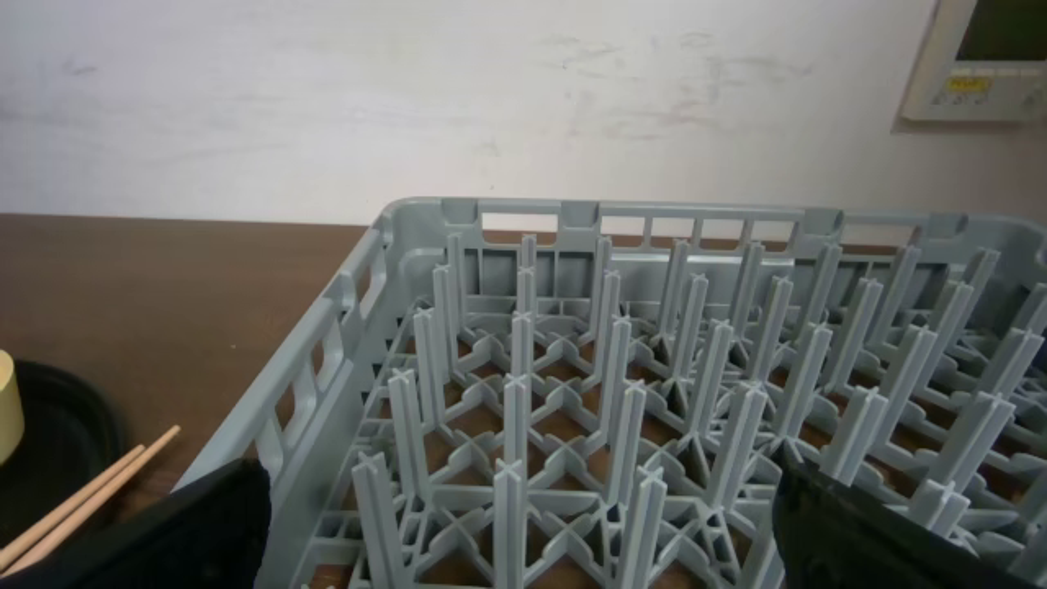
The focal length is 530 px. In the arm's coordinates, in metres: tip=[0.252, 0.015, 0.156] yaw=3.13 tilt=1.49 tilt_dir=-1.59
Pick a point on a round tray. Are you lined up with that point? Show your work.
Round tray: at (71, 444)
Spot straight below the gripper: below the image
Offset right in the image ~ -0.273 m
Offset up in the image ~ 0.167 m
Image right, in the arm's axes = (cos(yaw), sin(yaw)) = (cos(3.13), sin(3.13)) = (-1.000, 0.012)
Image up, in the arm's axes = (-sin(yaw), cos(yaw)) = (-0.012, -1.000)
Move = offset right * image right + offset up * image up = -0.273 * (-1.000, 0.012) + 0.167 * (-0.012, -1.000) = (0.271, -0.170) m
Target = tip + move = (0.252, 0.015) + (0.271, -0.170) = (0.523, -0.155) m
Length of the move = sqrt(0.271**2 + (-0.170)**2) = 0.320 m
Lined up (within 0.02 m)? 0.320 >= 0.02, so no
